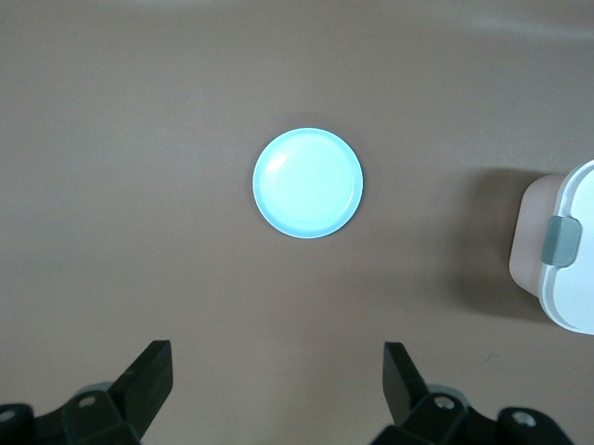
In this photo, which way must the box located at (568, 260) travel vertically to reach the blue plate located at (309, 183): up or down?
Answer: up
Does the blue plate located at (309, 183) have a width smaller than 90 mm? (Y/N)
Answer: N
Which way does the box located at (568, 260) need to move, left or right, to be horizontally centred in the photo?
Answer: left
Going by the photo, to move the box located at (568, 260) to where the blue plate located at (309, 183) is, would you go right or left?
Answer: left
